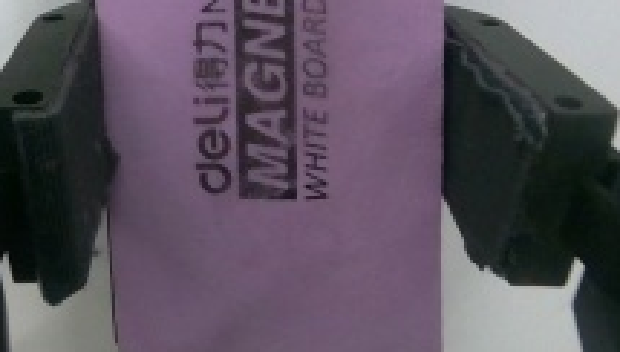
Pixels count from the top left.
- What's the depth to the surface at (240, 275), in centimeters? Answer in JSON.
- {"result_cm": 10.7}
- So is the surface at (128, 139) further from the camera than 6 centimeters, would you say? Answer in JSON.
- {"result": true}
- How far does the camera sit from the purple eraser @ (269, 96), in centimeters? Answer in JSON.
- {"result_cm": 9.8}
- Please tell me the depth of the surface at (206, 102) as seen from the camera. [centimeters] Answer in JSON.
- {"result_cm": 9.7}
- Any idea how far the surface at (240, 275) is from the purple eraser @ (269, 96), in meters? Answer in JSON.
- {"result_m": 0.031}
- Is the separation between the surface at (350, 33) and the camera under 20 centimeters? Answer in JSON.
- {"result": true}
